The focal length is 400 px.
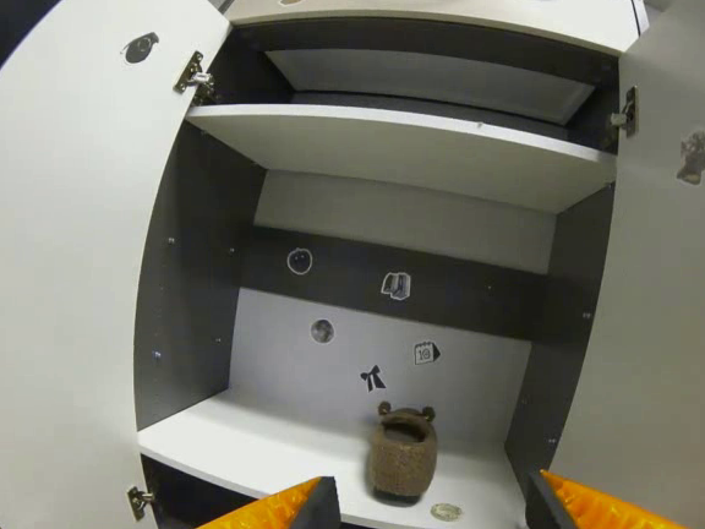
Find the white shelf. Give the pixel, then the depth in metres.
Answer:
(253, 450), 0.450 metres

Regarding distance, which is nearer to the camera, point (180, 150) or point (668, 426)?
point (668, 426)

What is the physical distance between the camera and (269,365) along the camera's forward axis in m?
0.650

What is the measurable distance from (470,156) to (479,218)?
0.669 ft

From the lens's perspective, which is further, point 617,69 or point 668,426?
point 617,69

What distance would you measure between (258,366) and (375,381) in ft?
0.682

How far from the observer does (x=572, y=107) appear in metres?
0.514

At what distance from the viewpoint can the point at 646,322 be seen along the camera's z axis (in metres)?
0.214

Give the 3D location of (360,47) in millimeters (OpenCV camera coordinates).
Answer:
(-6, -352, 482)

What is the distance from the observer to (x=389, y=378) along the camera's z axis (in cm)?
60.5

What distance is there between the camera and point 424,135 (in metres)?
0.391

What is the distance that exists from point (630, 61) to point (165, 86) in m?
0.500

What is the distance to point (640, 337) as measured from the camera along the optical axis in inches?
8.52

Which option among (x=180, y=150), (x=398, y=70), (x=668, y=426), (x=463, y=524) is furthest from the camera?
(x=398, y=70)

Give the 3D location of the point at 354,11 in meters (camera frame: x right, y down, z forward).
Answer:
(-0.018, -0.350, 0.386)

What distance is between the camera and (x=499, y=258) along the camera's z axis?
1.928 feet

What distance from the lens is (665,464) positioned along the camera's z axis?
0.141 meters

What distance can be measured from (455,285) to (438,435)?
28.3cm
